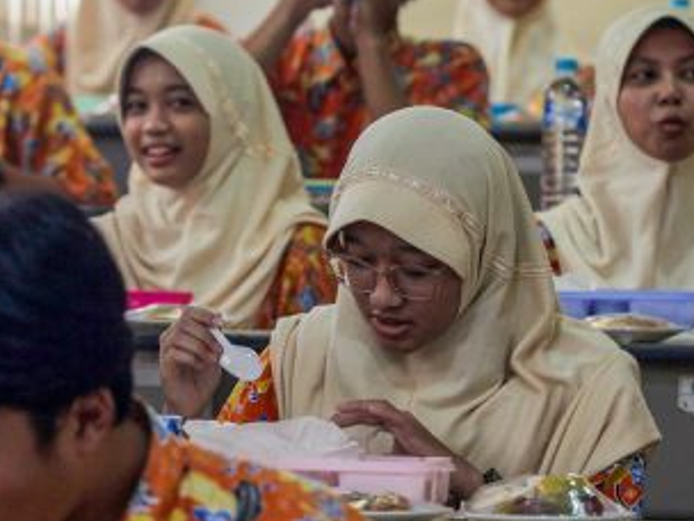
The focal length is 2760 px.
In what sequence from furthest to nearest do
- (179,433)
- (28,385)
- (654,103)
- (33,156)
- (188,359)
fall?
1. (33,156)
2. (654,103)
3. (188,359)
4. (179,433)
5. (28,385)

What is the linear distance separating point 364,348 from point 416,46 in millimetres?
2550

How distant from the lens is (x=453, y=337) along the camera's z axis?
372 centimetres

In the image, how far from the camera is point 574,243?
5.24 m

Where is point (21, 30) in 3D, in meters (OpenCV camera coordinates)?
(-1.06, -0.74, 9.01)

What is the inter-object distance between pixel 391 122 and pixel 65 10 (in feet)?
18.8

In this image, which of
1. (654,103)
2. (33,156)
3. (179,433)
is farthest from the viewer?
(33,156)

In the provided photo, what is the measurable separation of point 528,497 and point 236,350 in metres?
0.62

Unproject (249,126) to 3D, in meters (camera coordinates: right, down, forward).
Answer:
(-0.18, -0.25, 5.25)

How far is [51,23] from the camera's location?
9339mm

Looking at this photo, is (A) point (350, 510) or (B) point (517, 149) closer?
(A) point (350, 510)

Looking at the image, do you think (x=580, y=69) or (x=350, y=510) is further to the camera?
(x=580, y=69)

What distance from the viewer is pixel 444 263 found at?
12.0ft

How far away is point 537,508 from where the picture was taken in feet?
10.7

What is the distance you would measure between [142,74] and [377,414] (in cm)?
174

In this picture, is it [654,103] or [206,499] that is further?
[654,103]

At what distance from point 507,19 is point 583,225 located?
436 centimetres

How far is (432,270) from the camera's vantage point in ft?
12.1

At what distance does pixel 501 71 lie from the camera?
9.46 metres

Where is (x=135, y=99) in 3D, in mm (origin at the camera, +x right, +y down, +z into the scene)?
(-397, -302, 5213)

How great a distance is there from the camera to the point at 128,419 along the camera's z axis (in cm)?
220

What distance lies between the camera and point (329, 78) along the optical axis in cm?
627

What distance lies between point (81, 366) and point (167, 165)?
3126 mm
